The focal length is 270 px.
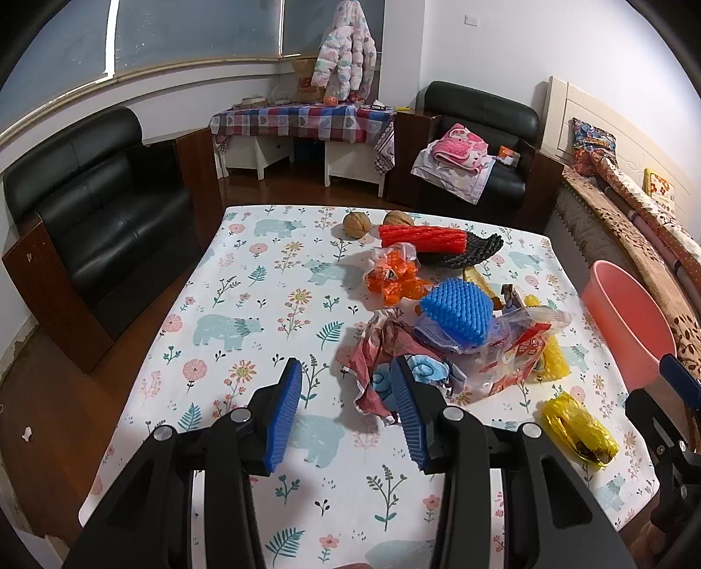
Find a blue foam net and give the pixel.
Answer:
(458, 311)

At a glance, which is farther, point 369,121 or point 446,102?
point 446,102

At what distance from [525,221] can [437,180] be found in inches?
20.60

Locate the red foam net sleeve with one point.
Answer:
(421, 239)

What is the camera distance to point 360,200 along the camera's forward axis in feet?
4.928

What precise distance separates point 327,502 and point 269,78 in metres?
2.642

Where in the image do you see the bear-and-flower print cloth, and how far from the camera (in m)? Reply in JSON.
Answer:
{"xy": [263, 307], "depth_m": 0.245}

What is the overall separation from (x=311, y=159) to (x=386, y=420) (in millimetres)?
2152

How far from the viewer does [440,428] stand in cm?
7.4

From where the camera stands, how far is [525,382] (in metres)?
0.197

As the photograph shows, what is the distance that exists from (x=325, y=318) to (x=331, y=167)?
1.534 meters

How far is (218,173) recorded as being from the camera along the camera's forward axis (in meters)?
1.767

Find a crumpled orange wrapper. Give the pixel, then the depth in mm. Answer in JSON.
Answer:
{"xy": [394, 278], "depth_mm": 233}

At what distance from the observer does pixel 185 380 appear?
18.3 centimetres

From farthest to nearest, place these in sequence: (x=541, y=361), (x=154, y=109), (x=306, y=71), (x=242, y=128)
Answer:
(x=242, y=128) → (x=306, y=71) → (x=154, y=109) → (x=541, y=361)

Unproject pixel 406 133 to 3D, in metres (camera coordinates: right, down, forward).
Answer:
(0.294, -0.827, 1.167)

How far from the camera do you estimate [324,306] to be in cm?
25.1

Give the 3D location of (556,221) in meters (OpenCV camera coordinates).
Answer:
(1.050, -0.383, 1.027)

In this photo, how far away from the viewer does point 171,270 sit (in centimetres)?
87.0

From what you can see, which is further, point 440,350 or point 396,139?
point 396,139

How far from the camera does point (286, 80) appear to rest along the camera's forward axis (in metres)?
1.761
